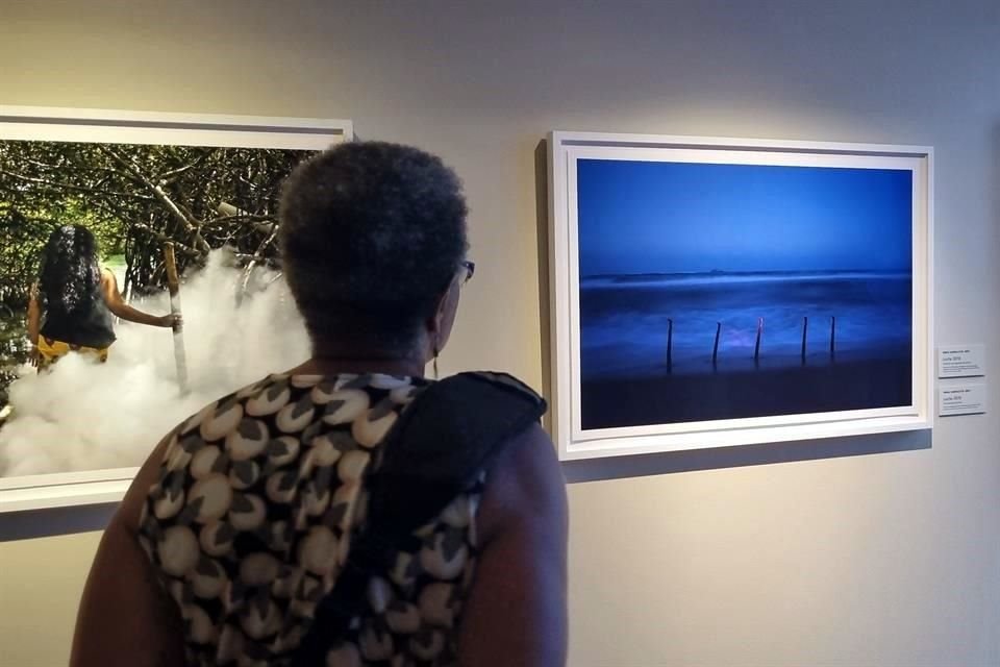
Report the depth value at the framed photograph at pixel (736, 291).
2.35 metres
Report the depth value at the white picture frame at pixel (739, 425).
2.36 metres
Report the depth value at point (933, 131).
2.53 metres
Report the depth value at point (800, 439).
2.39 metres
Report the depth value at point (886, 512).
2.52 metres
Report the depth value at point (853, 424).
2.44 metres
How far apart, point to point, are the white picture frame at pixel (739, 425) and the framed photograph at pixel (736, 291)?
0.31 metres
